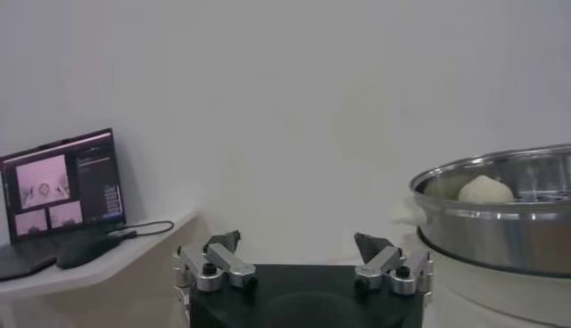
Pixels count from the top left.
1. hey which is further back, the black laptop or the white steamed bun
the black laptop
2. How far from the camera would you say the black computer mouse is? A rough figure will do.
approximately 500 mm
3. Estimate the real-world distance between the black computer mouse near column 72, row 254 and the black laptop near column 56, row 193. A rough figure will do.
approximately 398 mm
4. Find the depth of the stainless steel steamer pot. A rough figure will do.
approximately 284 mm
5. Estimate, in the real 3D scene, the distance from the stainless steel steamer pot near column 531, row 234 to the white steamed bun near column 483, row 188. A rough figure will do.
approximately 189 mm
